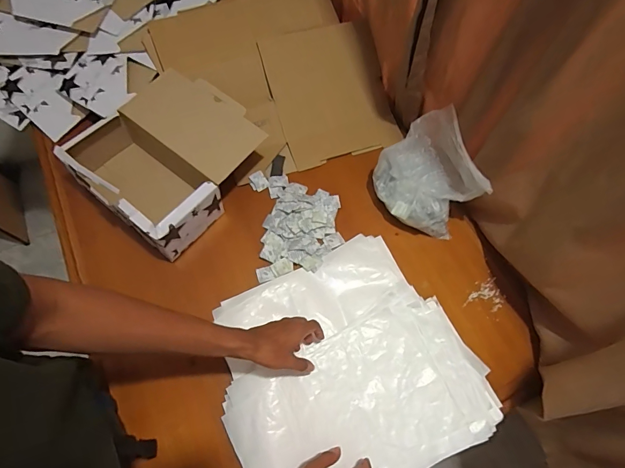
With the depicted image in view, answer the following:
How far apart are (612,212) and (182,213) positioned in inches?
24.96

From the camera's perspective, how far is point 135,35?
32.76 inches

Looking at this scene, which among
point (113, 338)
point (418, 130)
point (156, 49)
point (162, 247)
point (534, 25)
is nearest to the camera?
point (113, 338)

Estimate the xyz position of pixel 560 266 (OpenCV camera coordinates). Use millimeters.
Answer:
(381, 51, 560)

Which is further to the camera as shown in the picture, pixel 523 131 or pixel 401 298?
pixel 401 298

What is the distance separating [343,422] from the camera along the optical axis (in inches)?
23.80

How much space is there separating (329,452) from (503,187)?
1.718ft

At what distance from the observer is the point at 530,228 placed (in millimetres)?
604

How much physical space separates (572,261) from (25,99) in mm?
1161

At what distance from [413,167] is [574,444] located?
1.879 ft

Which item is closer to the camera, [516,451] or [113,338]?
[113,338]

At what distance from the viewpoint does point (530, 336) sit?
0.68 metres

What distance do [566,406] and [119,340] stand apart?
23.46 inches

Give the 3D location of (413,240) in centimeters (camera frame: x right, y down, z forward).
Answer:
(21.1, 1.3, 76.7)

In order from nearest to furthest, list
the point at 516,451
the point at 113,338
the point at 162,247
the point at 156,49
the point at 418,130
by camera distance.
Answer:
the point at 113,338, the point at 162,247, the point at 418,130, the point at 156,49, the point at 516,451

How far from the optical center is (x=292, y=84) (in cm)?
87.5

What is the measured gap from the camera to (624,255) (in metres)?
0.48

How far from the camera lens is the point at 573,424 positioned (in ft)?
2.07

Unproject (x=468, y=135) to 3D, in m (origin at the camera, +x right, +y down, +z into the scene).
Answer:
(0.288, -0.183, 0.676)

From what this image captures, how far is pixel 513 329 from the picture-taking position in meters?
0.69

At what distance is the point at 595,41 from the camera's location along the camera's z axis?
0.41 metres

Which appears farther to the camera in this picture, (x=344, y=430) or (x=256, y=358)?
(x=344, y=430)

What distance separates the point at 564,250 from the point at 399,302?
0.27 m
